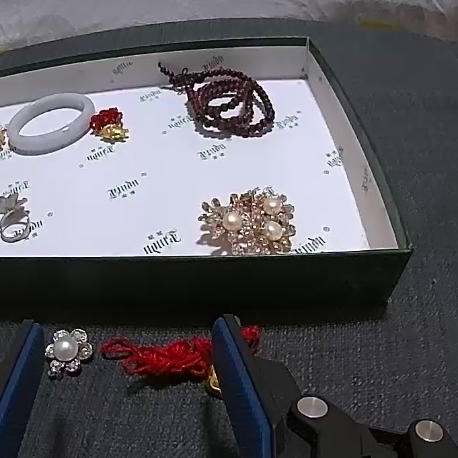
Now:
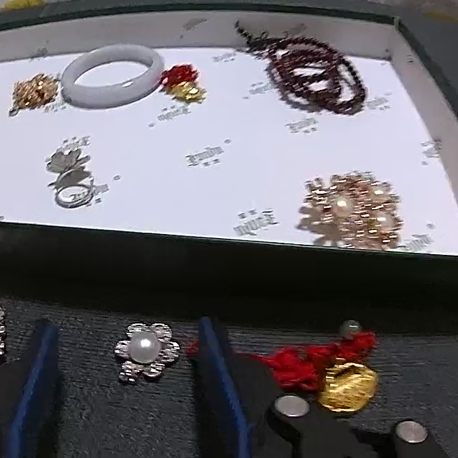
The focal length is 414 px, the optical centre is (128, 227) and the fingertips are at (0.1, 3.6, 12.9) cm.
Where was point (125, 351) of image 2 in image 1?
[51, 353]
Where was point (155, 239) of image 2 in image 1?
[77, 262]
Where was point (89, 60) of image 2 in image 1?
[31, 110]
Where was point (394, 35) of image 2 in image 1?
[307, 55]
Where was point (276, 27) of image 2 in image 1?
[195, 62]
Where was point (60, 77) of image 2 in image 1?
[7, 128]
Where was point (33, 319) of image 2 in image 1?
out of view
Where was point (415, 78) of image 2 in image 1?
[324, 94]
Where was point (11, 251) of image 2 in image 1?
out of view
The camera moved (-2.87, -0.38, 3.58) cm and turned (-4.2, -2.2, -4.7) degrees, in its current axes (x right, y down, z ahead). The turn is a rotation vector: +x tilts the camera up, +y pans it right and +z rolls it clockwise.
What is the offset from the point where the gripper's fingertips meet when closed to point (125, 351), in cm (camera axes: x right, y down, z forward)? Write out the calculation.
Same point in image 1: (51, 353)
Lens distortion: too large to triangulate
Estimated depth ≈ 13.6 cm
Right of the camera = (x - centre x) * depth / focal length = (125 - 128) * 13.6 / 414 = -0.1 cm
Down from the camera = (y - centre y) * depth / focal length = (351 - 227) * 13.6 / 414 = 4.1 cm
From the fingertips = (right, down, depth) - fingertips = (-0.1, 4.1, 13.6) - (0.1, 3.6, 12.9) = (-0.2, 0.5, 0.7) cm
Would closing now pinch that exact spot? maybe
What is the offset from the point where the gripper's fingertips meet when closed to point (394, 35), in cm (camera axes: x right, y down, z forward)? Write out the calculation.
Same point in image 1: (307, 55)
Lens distortion: too large to triangulate
Estimated depth ≈ 22.2 cm
Right of the camera ≈ 18.6 cm
Down from the camera ≈ -13.4 cm
From the fingertips = (right, down, depth) - fingertips = (18.6, -13.4, 22.2) - (0.1, 3.6, 12.9) = (18.5, -17.0, 9.3) cm
Would closing now pinch that exact spot? no
